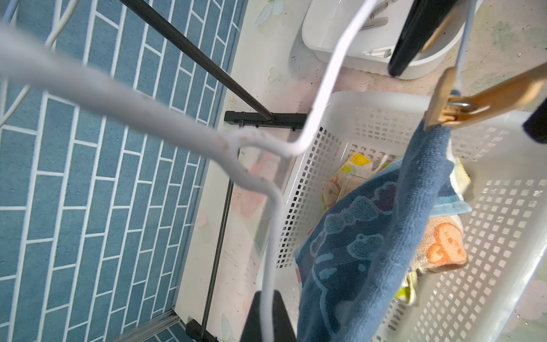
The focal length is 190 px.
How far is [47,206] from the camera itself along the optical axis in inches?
12.68

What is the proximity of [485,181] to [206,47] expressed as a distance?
2.006 feet

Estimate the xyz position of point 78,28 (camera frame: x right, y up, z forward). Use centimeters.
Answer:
(-32.7, 22.4, 32.8)

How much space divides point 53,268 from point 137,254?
0.488 feet

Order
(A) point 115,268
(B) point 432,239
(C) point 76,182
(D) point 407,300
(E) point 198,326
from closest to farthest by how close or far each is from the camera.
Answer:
(B) point 432,239
(D) point 407,300
(C) point 76,182
(A) point 115,268
(E) point 198,326

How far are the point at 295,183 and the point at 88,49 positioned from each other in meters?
0.42

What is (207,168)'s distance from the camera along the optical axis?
0.59 m

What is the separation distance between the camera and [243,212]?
19.36 inches

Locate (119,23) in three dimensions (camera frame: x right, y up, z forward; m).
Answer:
(-0.289, 0.257, 0.369)

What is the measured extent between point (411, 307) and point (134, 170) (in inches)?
23.02

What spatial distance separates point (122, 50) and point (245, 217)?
0.41 m

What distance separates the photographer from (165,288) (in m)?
0.55

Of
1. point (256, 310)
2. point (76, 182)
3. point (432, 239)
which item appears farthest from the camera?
point (76, 182)

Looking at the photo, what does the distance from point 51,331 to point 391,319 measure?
2.066ft

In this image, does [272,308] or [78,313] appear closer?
[272,308]

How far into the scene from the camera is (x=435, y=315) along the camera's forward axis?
0.28m

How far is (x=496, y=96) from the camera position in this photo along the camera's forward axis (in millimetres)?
98

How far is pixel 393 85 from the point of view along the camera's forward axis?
35.5 centimetres

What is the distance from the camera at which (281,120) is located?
0.44 m

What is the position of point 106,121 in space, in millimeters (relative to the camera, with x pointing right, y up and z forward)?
(-330, 90, 377)

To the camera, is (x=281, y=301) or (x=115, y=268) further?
(x=115, y=268)

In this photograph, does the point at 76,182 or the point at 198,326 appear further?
the point at 198,326

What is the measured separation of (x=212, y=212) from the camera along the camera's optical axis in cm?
55.2
